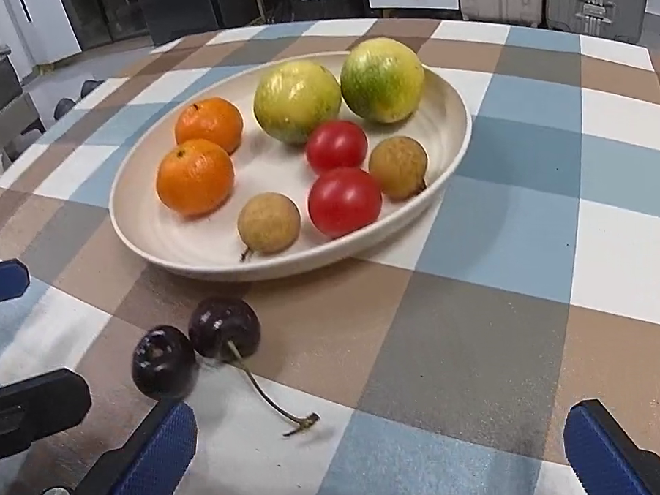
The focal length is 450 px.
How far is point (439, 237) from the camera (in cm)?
21.8
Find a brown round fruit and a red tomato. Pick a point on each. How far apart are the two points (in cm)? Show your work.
Brown round fruit: pixel (268, 221), depth: about 20.2 cm
Red tomato: pixel (345, 201), depth: about 19.8 cm
Gap across the image: about 3.7 cm
Depth gap = 20.2 - 19.8 = 0.4 cm
Straight-line distance = sqrt(gap across the image^2 + depth gap^2) = sqrt(3.7^2 + 0.4^2) = 3.7 cm
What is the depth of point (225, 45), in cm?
45.9
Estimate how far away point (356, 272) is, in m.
0.210
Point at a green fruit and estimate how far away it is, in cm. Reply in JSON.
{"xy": [381, 79], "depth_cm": 24.8}
